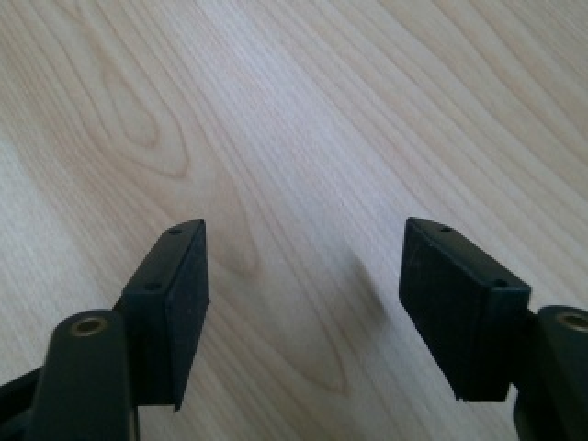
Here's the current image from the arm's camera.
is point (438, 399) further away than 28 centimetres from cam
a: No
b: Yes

a

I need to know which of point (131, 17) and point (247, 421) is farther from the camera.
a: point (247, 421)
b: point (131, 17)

b

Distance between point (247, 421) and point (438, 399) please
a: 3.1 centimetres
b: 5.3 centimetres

b

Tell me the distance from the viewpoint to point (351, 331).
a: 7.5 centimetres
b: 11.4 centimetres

b

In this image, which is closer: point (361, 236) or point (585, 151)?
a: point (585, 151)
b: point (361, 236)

b

